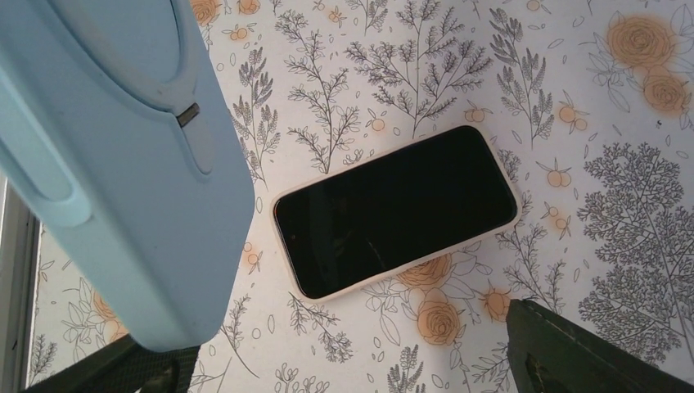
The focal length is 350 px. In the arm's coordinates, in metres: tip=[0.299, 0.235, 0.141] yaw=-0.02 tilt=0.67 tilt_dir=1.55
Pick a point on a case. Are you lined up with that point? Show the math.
Case: at (123, 164)
Where the gripper would land if lowered vertically: (357, 300)
Gap right in the picture ≈ -0.041 m
Gap up in the picture ≈ 0.030 m
Picture right, in the arm's axes = (cos(yaw), sin(yaw)) = (cos(-0.02), sin(-0.02)) = (1.000, -0.020)
Picture up, in the arm's axes = (-sin(yaw), cos(yaw)) = (0.020, 1.000)
Move = gap right × picture right + gap up × picture up = -0.041 × (1.000, -0.020) + 0.030 × (0.020, 1.000) = (-0.040, 0.031) m
New position = tip + move = (0.299, 0.235) + (-0.040, 0.031) = (0.259, 0.266) m
Length of the move = √((-0.040)² + 0.031²) = 0.051 m
Lined up (within 0.02 m)? 0.051 ≥ 0.02, so no
